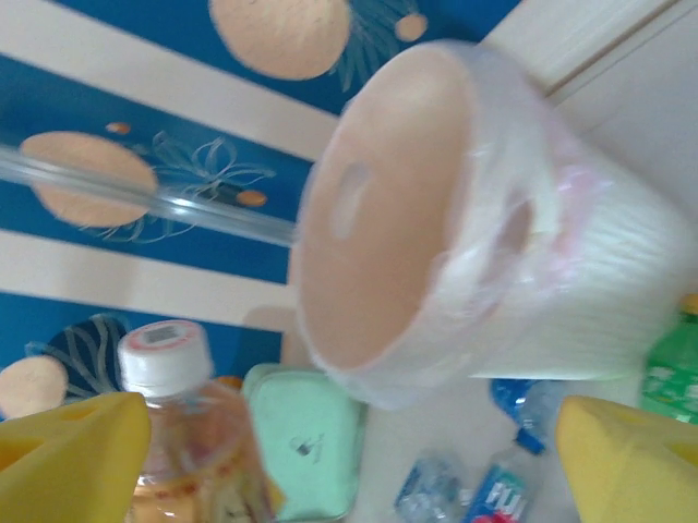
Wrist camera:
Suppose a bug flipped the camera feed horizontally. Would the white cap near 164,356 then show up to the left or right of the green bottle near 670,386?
Right.
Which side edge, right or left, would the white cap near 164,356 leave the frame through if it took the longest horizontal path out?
Right.
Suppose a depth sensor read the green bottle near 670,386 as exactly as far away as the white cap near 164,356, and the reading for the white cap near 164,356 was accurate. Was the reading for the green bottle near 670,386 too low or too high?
Too low.
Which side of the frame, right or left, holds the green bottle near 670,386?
Right.
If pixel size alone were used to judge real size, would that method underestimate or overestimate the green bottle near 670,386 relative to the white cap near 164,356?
Underestimate.
